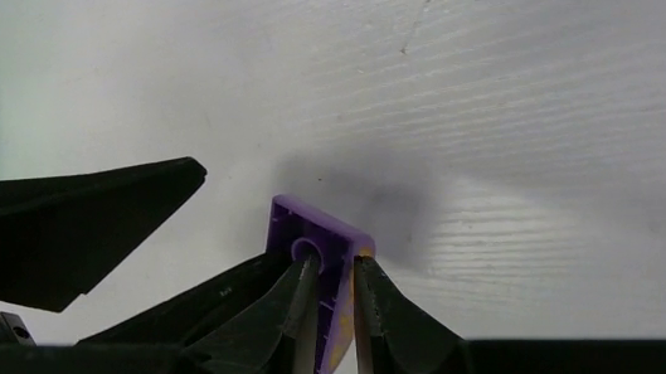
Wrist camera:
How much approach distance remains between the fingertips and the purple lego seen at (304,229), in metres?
0.015 m
